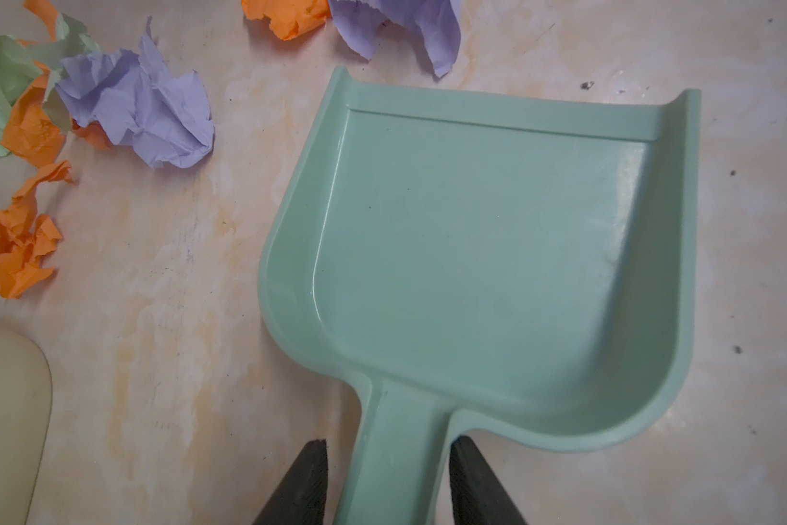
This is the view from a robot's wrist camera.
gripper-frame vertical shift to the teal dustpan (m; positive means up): 0.031
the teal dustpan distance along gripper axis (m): 0.058
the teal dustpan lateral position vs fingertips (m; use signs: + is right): 0.040
